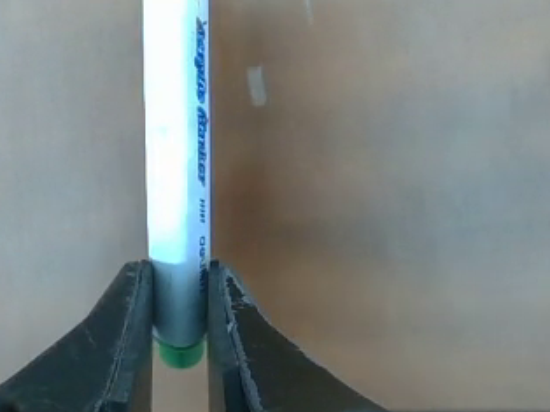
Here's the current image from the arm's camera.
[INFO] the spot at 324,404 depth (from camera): 7.9 cm.
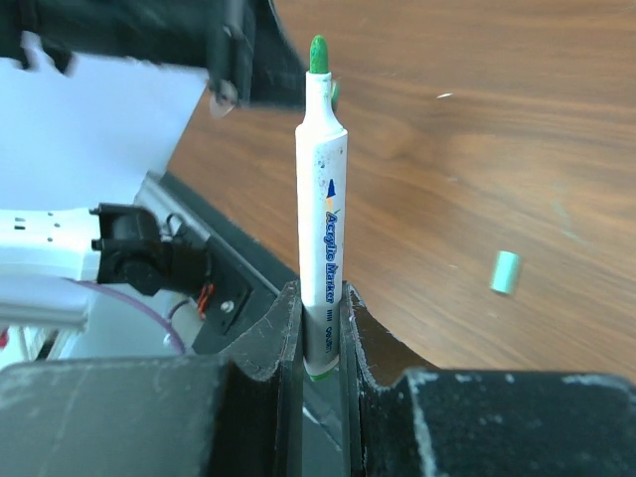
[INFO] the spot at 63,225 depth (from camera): 38.5 cm.
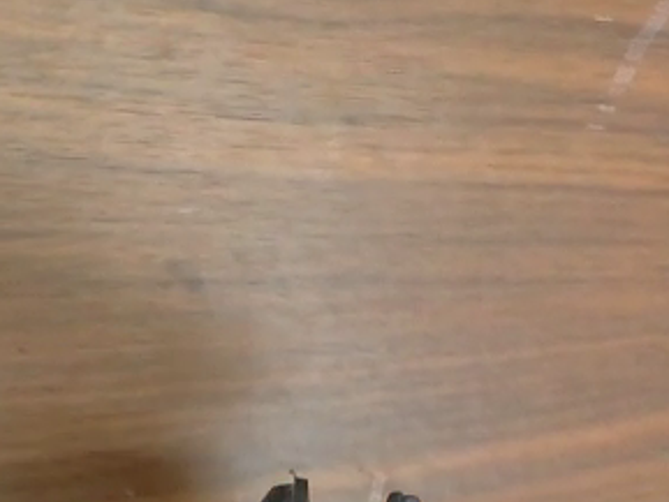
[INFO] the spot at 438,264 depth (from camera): 20.4 cm.
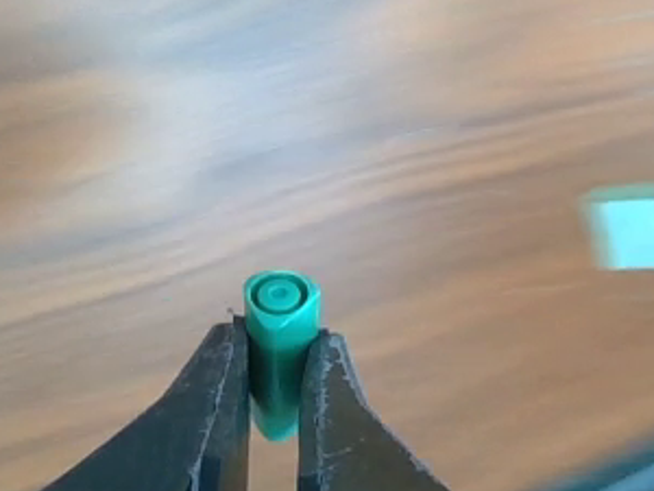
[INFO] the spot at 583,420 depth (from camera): 33.9 cm.
